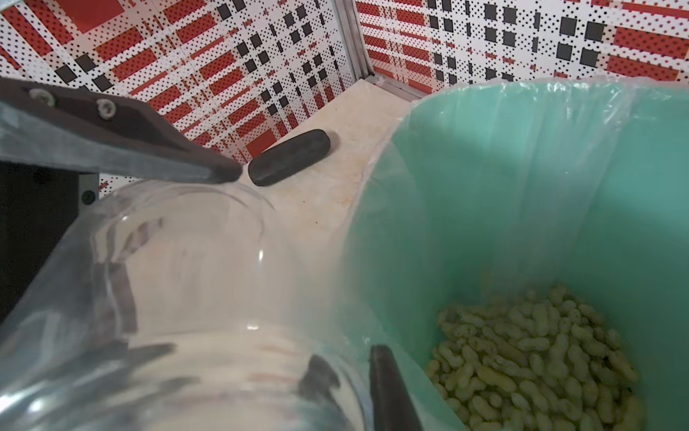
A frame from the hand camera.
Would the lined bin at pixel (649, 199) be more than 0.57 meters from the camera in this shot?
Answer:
No.
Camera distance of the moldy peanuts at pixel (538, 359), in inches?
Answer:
13.0
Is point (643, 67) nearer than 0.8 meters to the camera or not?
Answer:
Yes.
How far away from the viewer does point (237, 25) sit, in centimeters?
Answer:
61.1
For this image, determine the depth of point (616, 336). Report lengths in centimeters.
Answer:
32.2
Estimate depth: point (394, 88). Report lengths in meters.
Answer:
0.729
